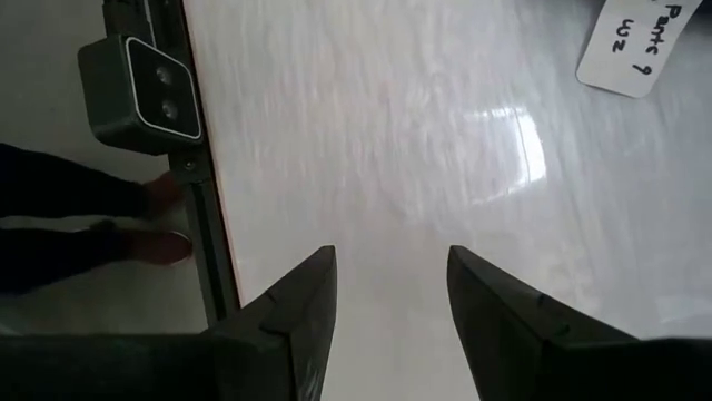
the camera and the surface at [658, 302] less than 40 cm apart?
Yes.
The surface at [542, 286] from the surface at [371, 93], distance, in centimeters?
The direct distance between the surface at [542, 286] and the surface at [371, 93] works out to 13.8 cm.
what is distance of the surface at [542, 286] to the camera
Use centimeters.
The estimated depth of the surface at [542, 286] from the camera is 18.2 cm.
